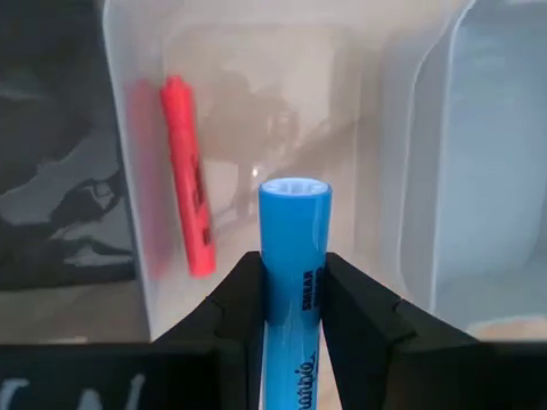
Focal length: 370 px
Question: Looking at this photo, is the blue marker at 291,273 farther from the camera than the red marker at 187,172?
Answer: no

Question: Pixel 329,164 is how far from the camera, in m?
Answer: 0.247 m

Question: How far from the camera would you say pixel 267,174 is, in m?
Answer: 0.243 m

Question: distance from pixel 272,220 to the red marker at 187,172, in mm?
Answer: 136 mm

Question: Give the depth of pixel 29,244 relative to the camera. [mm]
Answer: 233 mm

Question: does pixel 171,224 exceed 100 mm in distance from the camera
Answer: yes

